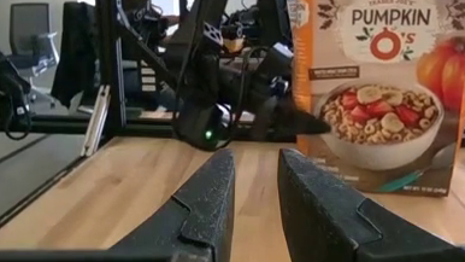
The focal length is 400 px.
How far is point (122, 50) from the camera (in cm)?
79.1
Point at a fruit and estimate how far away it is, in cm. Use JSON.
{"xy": [441, 67], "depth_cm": 47.4}
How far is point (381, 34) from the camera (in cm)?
47.9
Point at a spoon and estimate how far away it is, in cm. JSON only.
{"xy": [441, 161], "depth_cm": 51.6}
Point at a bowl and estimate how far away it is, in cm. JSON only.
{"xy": [371, 157], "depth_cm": 53.4}
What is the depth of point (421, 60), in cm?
47.8
